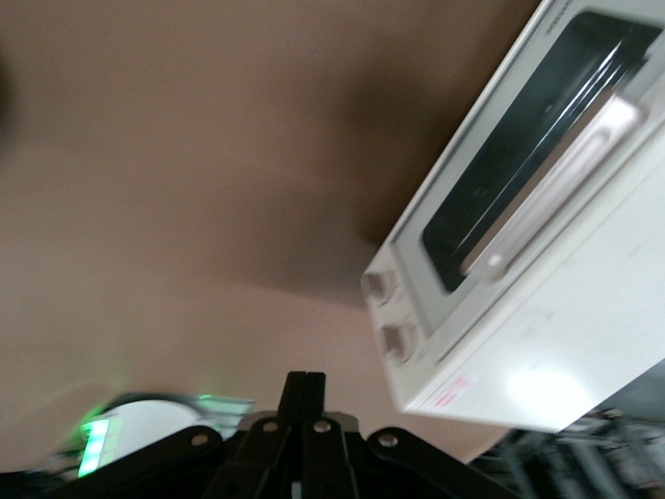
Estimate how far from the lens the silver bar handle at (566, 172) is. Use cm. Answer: 23.4 cm.
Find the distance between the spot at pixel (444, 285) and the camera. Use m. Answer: 0.337 m.
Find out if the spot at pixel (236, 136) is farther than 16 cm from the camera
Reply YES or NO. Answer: YES.
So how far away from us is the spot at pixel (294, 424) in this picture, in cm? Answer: 11.4 cm.
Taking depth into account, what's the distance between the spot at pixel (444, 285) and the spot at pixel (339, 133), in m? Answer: 0.178 m.
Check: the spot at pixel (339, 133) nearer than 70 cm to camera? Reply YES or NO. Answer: YES.
